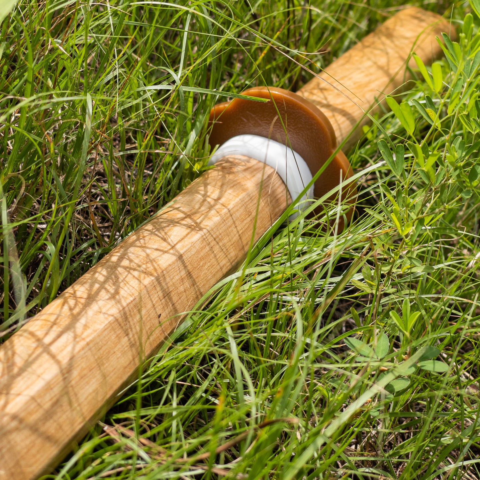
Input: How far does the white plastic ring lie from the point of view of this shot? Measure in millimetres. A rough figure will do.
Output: Approximately 371 millimeters.
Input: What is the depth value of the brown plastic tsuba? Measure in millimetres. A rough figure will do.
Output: Approximately 354 millimeters.
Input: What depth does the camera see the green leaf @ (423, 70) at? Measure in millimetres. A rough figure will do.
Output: Approximately 336 millimeters.
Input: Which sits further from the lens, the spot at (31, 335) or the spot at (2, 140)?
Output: The spot at (2, 140).
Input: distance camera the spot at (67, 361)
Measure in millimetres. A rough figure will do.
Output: Approximately 288 millimeters.
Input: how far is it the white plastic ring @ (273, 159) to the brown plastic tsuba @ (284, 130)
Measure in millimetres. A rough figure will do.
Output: Approximately 22 millimeters.
